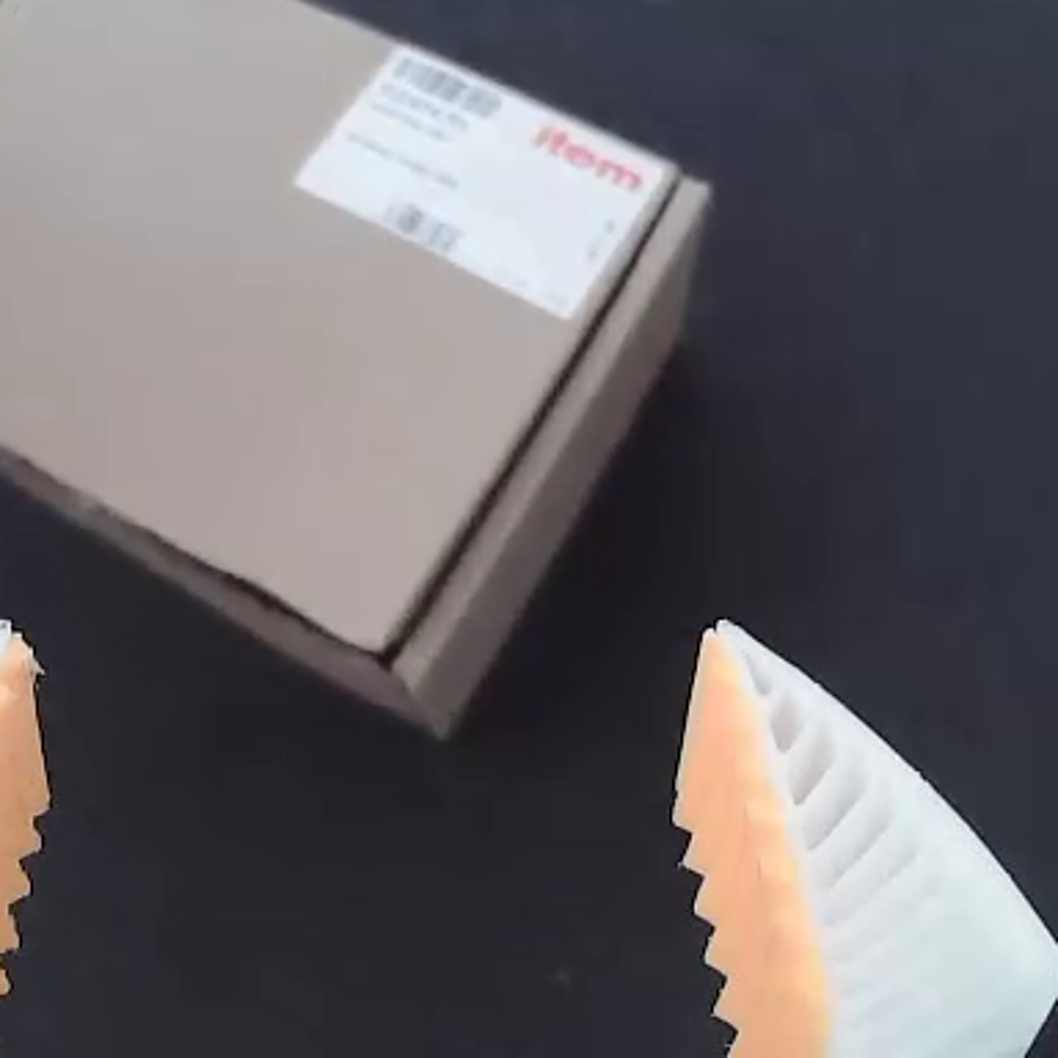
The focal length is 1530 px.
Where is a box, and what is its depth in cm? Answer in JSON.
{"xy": [312, 312], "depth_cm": 31.0}
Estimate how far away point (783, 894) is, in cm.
10.9
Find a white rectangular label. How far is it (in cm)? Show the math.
Location: (483, 177)
Edges: (347, 109), (629, 247)
Size in the image = √((629 - 347)² + (247 - 109)²) = 314 px
Actual size ≈ 6.8 cm
Depth = focal length · actual size / size in the image = 1530 · 6.8 / 314 = 33.1 cm
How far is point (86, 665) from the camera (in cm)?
39.3
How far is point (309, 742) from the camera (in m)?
0.38
